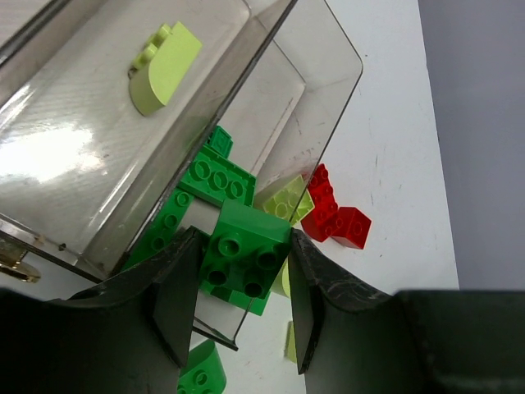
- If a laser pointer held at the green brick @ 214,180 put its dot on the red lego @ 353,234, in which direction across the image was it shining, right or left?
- Right.
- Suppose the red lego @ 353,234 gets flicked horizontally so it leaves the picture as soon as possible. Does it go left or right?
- Right.
